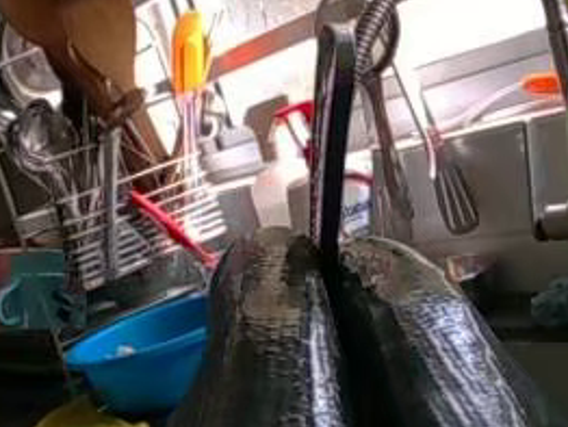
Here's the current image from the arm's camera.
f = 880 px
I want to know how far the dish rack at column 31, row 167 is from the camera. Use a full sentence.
In this image, the depth of the dish rack at column 31, row 167 is roughly 77.1 centimeters.
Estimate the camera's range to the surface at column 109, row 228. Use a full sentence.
The surface at column 109, row 228 has a depth from the camera of 79.3 centimeters.
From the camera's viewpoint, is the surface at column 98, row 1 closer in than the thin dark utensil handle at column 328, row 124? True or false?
false
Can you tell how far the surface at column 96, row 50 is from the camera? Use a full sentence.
Along the camera's viewing axis, the surface at column 96, row 50 is 75.6 centimeters out.
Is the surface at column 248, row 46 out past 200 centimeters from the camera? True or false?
false
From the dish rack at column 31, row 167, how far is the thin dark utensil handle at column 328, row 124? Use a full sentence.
The distance from the dish rack at column 31, row 167 to the thin dark utensil handle at column 328, row 124 is 72.1 centimeters.
